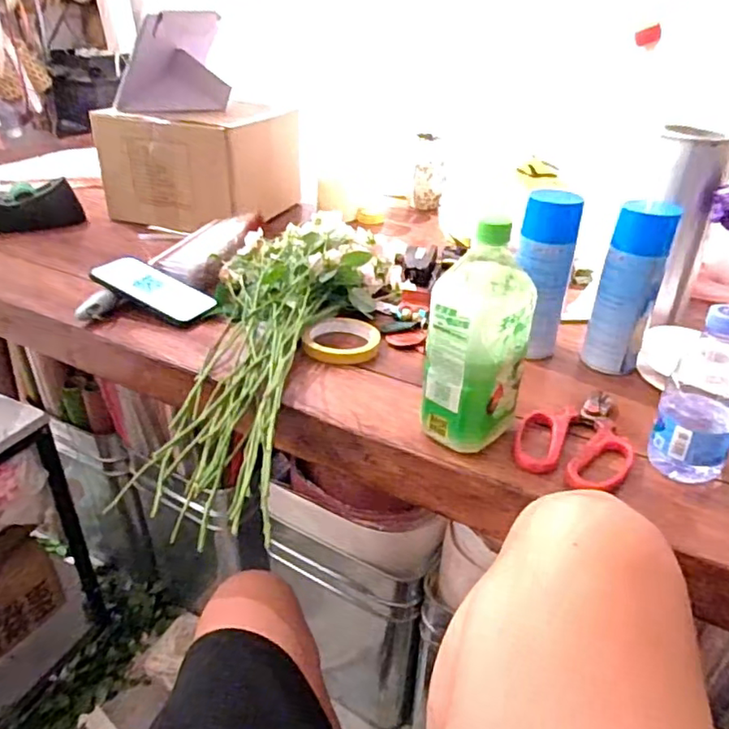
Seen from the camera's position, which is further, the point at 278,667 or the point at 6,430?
the point at 6,430

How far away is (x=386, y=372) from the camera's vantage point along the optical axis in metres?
0.711

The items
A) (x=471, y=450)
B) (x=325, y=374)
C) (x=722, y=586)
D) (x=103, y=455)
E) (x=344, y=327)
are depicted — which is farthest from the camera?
(x=103, y=455)

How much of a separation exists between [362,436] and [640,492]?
0.266 m

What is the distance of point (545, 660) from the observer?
15.21 inches

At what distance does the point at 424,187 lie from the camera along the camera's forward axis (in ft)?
4.061

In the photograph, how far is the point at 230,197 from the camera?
41.01 inches

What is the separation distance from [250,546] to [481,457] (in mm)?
679

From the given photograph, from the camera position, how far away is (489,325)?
50.6 cm

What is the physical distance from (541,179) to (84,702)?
4.068ft

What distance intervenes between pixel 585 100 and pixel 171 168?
2.697 ft

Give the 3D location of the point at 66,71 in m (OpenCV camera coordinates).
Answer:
(-1.092, -1.074, 2.196)

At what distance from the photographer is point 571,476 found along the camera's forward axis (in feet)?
1.796

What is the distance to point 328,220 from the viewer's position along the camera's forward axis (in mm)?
874

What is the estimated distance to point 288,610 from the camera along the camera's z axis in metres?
0.750

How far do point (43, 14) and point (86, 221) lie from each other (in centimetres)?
144.4

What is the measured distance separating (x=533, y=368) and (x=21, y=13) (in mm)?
2183

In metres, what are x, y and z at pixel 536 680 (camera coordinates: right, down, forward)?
(0.110, 0.203, 0.384)

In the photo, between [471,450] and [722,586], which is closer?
[722,586]

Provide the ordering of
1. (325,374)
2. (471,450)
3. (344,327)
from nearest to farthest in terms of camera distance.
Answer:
(471,450) → (325,374) → (344,327)

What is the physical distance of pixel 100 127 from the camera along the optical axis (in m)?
1.050

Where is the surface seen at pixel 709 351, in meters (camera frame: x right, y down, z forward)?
(0.403, -0.016, 0.699)

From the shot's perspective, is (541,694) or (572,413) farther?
(572,413)
